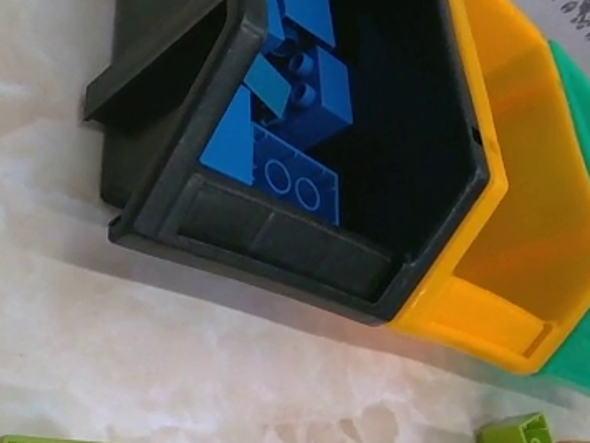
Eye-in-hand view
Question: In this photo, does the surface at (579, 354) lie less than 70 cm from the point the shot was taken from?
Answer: yes

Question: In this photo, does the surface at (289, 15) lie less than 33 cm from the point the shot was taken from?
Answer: yes

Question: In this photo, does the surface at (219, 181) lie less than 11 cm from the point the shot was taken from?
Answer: no

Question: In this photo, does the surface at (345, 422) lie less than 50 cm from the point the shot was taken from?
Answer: yes

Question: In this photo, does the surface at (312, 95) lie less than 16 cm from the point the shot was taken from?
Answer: no

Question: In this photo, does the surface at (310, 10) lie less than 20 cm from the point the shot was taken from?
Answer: no

